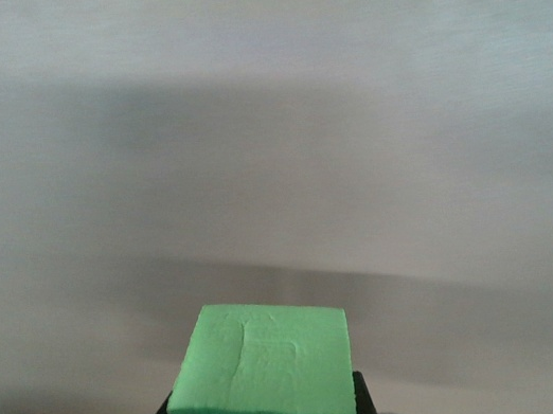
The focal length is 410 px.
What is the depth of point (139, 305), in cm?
24.5
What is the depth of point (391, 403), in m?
0.255
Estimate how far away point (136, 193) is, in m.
0.219
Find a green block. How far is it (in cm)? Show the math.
Pixel: (262, 403)
Edge pixels: (170, 398), (354, 398)
Span in pixels = 354 - 170 = 184 px
Actual span ≈ 5.4 cm
Depth = focal length · actual span / span in pixels = 410 · 5.4 / 184 = 12.0 cm
